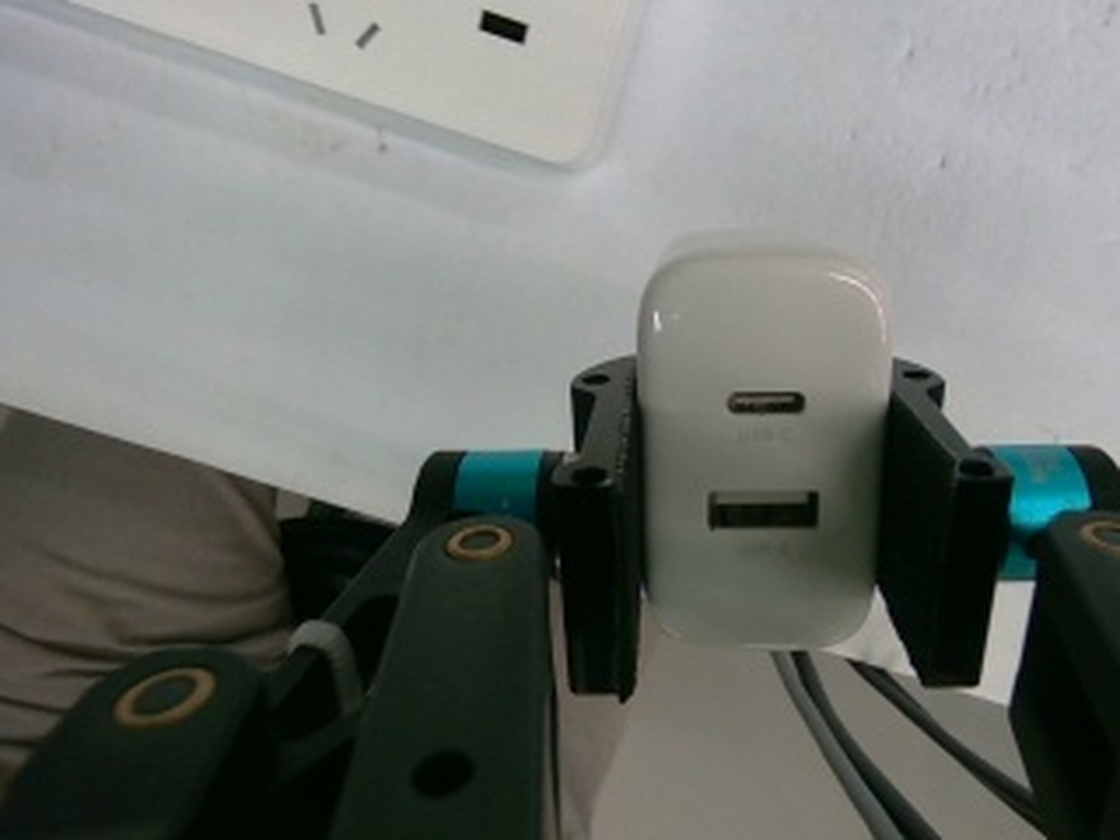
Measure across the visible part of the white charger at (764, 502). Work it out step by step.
Physical size: about 5.7 cm
Edge pixels: (764, 239), (764, 645)
Size in the image = 645 - 239 = 406 px
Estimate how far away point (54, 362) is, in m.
0.252
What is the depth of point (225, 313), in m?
0.247
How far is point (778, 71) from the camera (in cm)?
22.4
